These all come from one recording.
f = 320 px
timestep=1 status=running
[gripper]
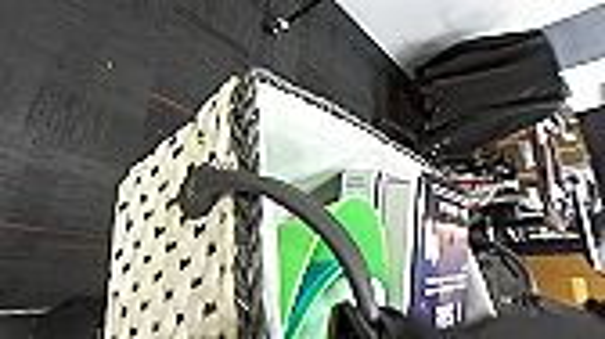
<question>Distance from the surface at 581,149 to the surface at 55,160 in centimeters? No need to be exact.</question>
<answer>~269cm</answer>
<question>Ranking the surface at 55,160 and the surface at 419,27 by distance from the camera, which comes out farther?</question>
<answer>The surface at 419,27 is the more distant one.</answer>
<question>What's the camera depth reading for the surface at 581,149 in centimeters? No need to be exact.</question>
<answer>Close to 202cm.</answer>
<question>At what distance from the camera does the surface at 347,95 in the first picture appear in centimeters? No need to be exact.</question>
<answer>The depth is 185cm.</answer>
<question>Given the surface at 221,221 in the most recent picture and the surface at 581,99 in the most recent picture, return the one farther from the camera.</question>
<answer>The surface at 581,99 in the most recent picture is further away.</answer>
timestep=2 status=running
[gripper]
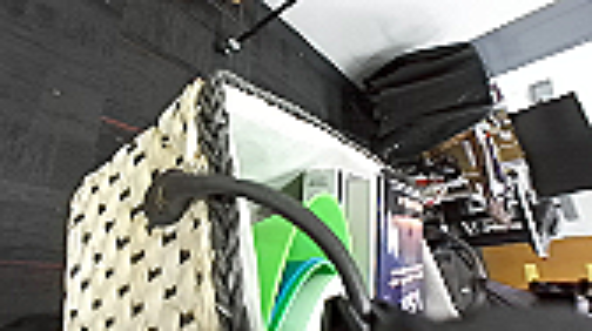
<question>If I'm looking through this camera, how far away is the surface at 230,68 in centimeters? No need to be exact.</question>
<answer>150cm, roughly.</answer>
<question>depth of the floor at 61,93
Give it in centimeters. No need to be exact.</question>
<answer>Estimated at 90cm.</answer>
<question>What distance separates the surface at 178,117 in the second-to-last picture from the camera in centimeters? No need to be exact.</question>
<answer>Looks like 104cm.</answer>
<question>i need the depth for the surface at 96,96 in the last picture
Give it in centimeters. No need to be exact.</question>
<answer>About 98cm.</answer>
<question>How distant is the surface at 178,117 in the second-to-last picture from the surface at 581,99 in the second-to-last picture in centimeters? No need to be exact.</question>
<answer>It's about 289cm.</answer>
